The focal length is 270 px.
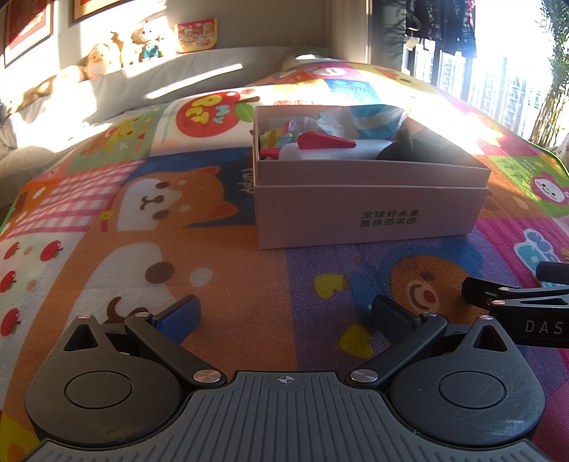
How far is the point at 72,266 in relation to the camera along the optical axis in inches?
6.74

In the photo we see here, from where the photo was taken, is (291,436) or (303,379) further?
(303,379)

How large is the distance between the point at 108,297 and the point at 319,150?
0.604ft

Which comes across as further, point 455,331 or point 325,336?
point 325,336

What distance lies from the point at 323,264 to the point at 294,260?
0.020 meters

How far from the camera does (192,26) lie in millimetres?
1110

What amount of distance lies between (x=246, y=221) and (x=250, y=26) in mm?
1498

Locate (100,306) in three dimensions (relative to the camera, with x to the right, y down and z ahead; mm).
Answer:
(-125, 49, 144)

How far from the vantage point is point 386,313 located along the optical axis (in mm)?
119

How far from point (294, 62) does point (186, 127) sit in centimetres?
74.2

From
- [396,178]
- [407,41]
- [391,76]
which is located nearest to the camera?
[396,178]

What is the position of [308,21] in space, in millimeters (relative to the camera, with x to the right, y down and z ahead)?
(131, -1205, 1146)

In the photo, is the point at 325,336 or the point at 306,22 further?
the point at 306,22

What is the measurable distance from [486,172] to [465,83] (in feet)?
9.951

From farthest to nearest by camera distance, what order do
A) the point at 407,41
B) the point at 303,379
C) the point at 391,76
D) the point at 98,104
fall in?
the point at 407,41 > the point at 98,104 > the point at 391,76 > the point at 303,379

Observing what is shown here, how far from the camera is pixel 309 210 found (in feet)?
0.563

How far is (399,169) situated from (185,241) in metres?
0.165

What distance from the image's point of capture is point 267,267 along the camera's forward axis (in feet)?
0.586

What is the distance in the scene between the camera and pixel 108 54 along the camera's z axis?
41.17 inches

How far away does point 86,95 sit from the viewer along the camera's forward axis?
3.525 feet

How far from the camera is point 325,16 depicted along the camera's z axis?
3.707ft

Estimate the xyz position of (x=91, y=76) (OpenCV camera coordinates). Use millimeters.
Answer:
(-1183, -959, 1076)

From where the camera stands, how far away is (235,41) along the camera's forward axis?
47.00 inches
